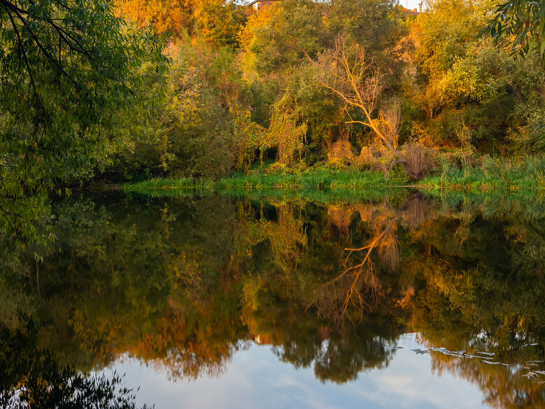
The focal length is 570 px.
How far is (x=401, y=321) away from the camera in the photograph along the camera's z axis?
23.5 feet

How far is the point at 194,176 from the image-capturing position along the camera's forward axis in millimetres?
34558

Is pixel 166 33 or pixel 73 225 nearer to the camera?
pixel 166 33

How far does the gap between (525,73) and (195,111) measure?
17.8 meters

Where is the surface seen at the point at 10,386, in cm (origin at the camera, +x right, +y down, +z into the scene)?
(-221, 154, 497)

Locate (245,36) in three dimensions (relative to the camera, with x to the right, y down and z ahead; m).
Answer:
(-2.04, -13.09, 45.08)

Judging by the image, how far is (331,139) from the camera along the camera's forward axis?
35.2 m

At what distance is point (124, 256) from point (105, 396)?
6.93 m

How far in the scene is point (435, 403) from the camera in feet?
15.7

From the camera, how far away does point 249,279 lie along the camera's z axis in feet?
31.7

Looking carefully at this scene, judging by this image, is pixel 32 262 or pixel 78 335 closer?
pixel 78 335

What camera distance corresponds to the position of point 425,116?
34.9 meters

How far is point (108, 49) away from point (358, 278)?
5345 mm

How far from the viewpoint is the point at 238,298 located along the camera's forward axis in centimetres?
841

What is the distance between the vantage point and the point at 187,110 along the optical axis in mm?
32157

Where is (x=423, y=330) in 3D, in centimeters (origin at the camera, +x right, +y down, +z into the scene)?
(180, 151, 674)

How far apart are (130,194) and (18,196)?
23.9 m

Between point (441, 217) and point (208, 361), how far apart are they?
13.2 metres

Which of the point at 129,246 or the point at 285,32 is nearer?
the point at 129,246

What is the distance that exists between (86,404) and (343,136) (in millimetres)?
30996

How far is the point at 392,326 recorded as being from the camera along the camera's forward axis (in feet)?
23.0

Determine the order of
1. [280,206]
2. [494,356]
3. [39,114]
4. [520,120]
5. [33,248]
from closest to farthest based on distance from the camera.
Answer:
1. [494,356]
2. [39,114]
3. [33,248]
4. [280,206]
5. [520,120]

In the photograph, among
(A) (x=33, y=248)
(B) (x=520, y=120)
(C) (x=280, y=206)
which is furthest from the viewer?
(B) (x=520, y=120)
